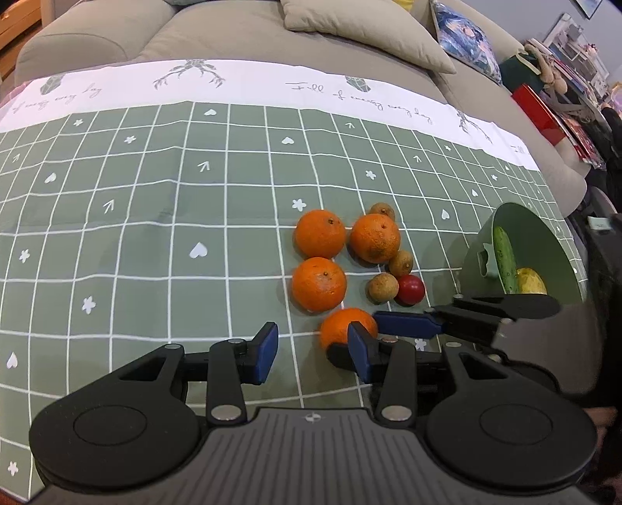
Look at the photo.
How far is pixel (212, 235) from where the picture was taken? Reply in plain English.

Depth: 24.3cm.

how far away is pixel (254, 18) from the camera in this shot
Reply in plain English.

Approximately 50.4cm.

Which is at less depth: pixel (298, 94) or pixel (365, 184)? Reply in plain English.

Pixel (365, 184) sits closer.

